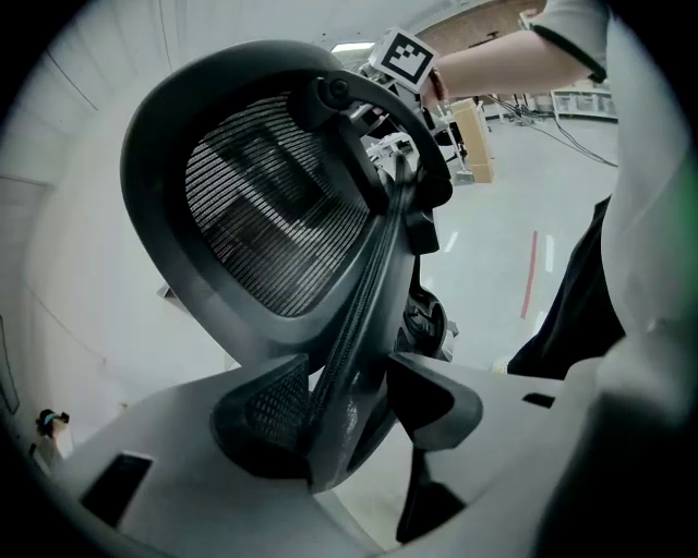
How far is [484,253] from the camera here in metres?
0.984

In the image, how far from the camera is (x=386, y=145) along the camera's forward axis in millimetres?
1919

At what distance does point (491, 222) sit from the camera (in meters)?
1.070

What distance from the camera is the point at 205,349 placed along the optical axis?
3.364 ft

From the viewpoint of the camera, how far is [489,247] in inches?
38.75

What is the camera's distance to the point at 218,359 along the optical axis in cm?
109.8
